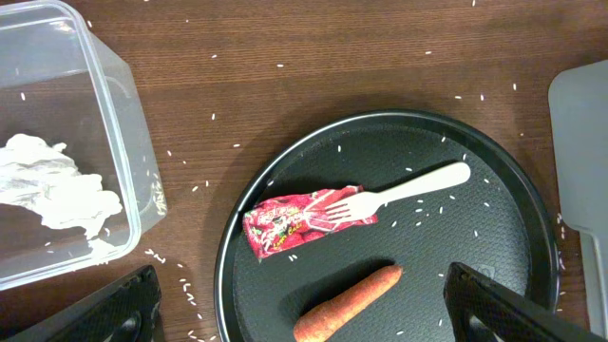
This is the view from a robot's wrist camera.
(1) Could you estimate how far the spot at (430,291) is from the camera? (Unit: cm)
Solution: 33.4 cm
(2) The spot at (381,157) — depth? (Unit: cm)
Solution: 32.4 cm
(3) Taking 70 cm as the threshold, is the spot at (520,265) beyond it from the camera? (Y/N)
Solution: N
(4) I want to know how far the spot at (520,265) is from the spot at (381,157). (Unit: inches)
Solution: 7.9 in
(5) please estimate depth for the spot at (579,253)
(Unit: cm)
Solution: 35.0 cm
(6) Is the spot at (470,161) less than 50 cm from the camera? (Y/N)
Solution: Y
